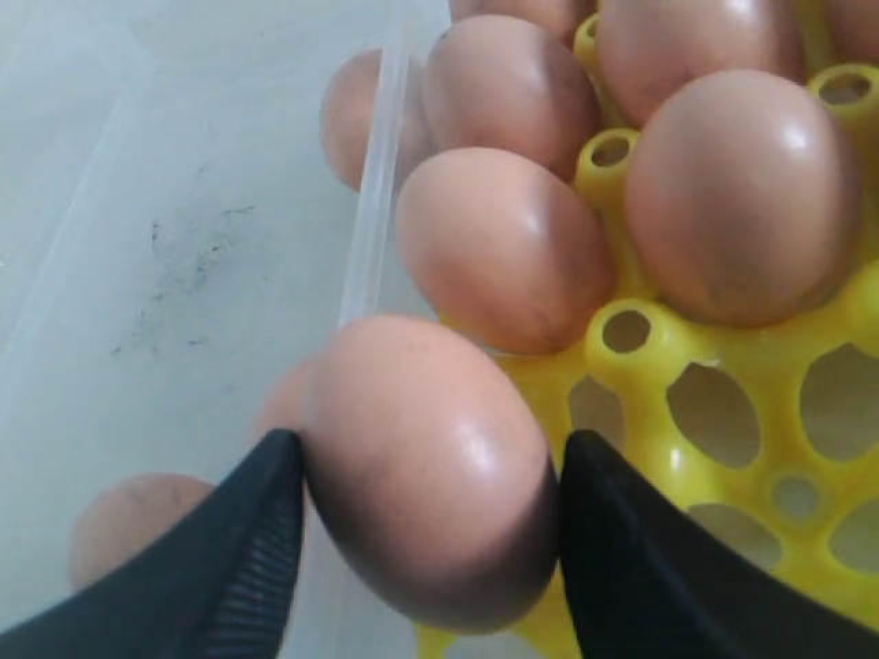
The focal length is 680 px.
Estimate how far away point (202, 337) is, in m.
0.265
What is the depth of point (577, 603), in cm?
10.6
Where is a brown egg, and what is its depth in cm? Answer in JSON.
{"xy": [434, 486], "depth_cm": 9.9}
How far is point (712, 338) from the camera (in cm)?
13.2
